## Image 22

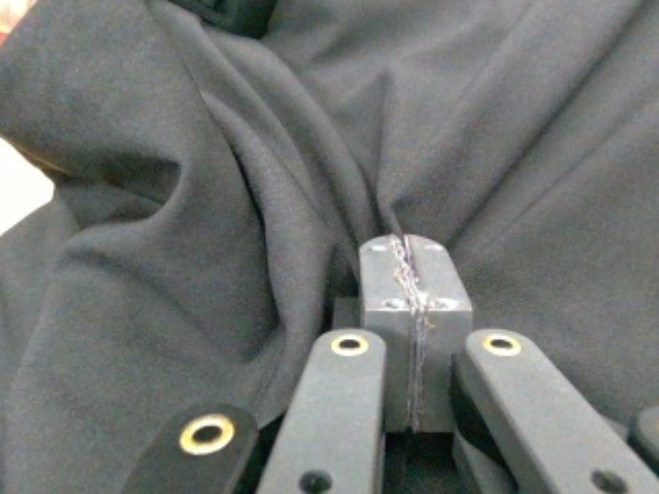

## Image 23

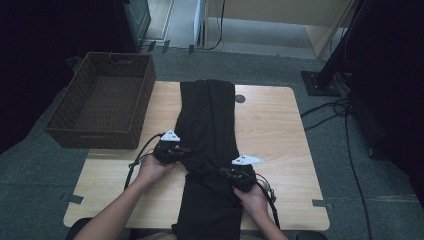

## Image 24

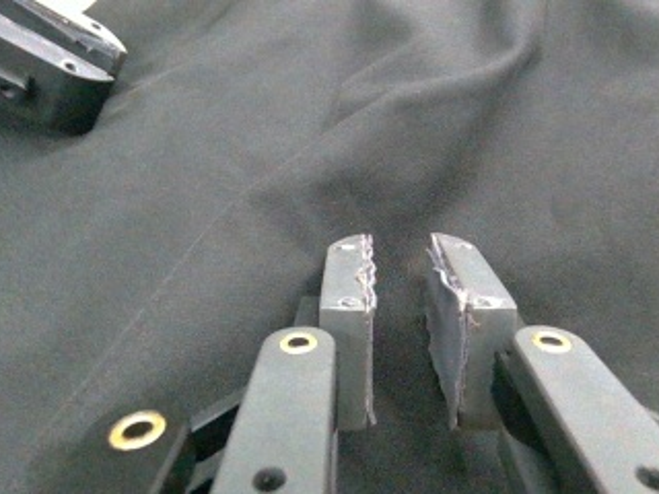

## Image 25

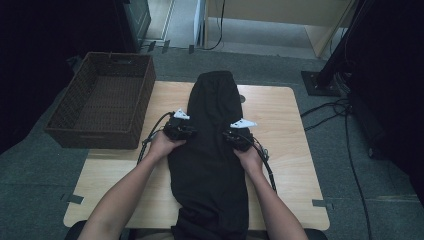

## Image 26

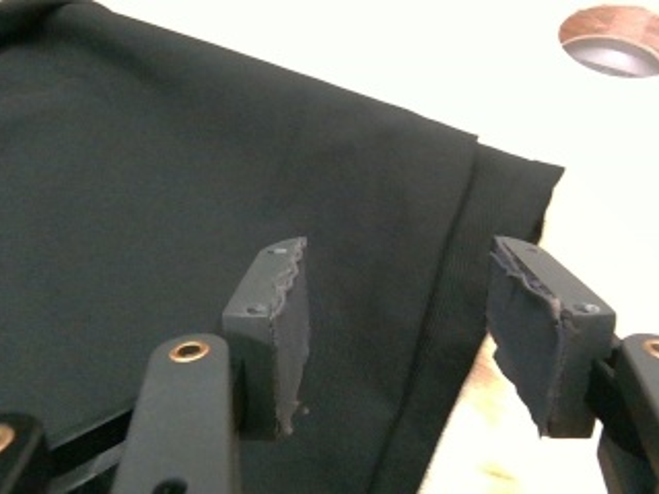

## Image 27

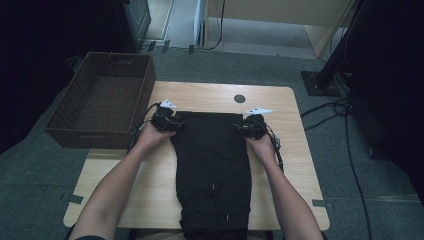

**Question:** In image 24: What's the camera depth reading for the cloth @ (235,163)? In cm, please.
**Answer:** The estimated depth of the cloth @ (235,163) from the camera is 16.1 cm.

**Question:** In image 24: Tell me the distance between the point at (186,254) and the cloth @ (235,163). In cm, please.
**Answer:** distance from the point at (186,254) to the cloth @ (235,163) is roughly 4.2 cm

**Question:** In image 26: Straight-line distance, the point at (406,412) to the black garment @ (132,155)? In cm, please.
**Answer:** Straight-line distance, the point at (406,412) to the black garment @ (132,155): 14.3 cm.

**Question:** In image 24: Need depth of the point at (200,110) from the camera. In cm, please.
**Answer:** The point at (200,110) sits 17.5 cm from the camera.

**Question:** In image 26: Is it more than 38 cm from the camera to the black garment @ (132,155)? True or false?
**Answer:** False

